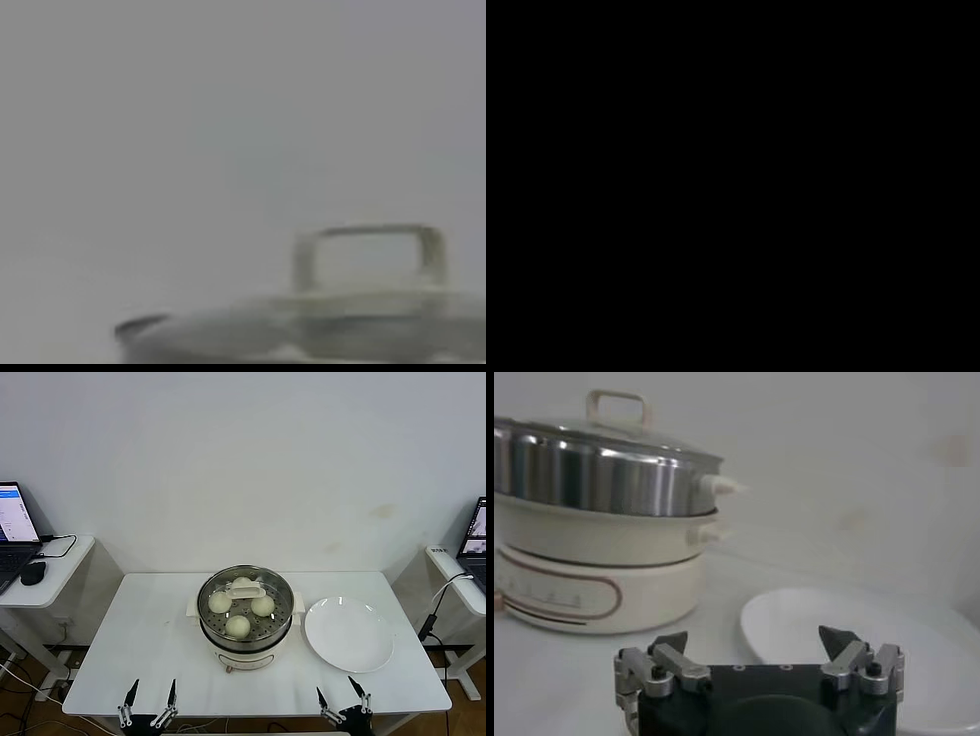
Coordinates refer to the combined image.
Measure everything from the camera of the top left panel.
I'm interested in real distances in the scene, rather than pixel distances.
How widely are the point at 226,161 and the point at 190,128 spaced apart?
4.7 centimetres

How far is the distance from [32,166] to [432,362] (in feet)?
1.594

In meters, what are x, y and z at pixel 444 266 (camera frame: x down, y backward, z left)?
(0.084, -0.818, -0.185)

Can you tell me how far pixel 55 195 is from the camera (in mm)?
749

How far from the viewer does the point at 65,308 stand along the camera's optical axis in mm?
746

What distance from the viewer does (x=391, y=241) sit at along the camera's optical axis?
82.4 centimetres

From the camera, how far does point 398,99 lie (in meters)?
0.831

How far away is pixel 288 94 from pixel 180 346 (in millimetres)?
440

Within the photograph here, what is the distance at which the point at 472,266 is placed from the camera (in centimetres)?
83.8

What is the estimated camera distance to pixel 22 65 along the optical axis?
29.45 inches

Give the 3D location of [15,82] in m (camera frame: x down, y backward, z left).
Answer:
(-0.097, -0.746, 0.216)

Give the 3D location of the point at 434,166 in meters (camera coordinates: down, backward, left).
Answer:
(-0.011, -0.834, -0.176)

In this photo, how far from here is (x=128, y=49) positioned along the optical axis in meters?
0.774

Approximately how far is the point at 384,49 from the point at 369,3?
4.5cm

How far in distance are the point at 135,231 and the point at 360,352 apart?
420 millimetres

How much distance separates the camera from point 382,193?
0.823 metres

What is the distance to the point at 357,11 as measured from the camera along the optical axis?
828mm

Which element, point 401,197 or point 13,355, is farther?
point 401,197

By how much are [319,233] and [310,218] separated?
18 millimetres
